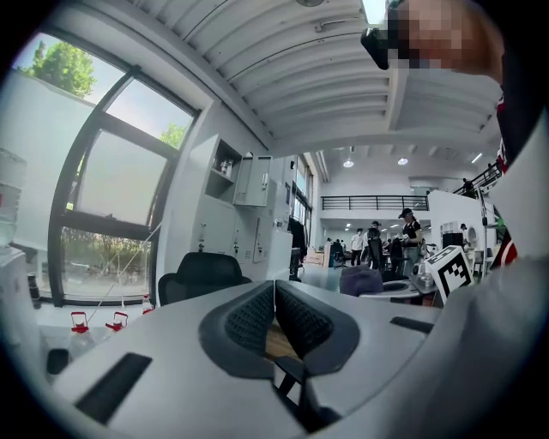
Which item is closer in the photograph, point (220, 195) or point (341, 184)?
point (220, 195)

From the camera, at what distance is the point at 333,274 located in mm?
3576

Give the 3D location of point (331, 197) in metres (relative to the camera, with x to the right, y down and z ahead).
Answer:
(2.621, -0.879, 5.749)

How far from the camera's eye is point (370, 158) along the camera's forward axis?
199.14 inches

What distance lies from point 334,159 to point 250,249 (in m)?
6.44

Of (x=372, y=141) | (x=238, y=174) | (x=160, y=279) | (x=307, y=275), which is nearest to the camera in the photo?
(x=160, y=279)

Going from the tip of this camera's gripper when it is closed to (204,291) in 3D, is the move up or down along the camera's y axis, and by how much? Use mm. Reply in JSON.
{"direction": "down", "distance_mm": 374}

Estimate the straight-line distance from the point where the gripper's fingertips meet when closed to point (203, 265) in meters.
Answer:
0.70

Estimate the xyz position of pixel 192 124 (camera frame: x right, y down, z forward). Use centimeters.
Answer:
(-100.1, -111.1, 121.6)

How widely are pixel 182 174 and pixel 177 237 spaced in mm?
572

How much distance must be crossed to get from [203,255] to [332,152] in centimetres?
644.1

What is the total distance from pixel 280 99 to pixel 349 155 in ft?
17.22

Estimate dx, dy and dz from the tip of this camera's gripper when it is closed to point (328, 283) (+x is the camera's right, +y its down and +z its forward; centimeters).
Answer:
(124.7, 154.9, 265.8)

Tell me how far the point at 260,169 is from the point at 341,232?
572.7 cm

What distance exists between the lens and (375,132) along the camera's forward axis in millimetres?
1365

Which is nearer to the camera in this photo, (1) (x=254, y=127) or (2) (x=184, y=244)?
(2) (x=184, y=244)

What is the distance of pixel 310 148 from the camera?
6.485 ft

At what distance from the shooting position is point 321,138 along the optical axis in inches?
69.45

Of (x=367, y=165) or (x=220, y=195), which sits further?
(x=367, y=165)

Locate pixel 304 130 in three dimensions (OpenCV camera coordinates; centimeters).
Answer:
(48.3, -144.8, 193.0)

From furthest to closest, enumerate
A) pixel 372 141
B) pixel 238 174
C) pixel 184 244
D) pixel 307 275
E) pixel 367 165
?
1. pixel 367 165
2. pixel 307 275
3. pixel 372 141
4. pixel 238 174
5. pixel 184 244

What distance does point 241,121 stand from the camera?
5.326 ft

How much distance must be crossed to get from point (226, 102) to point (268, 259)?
6.645 feet

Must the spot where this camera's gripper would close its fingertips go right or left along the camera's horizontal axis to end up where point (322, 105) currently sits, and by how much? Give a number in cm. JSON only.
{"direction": "right", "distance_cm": 64.9}

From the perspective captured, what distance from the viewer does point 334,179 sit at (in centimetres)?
574.4

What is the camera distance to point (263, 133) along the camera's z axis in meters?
1.95

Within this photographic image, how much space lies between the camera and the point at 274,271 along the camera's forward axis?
1486 mm
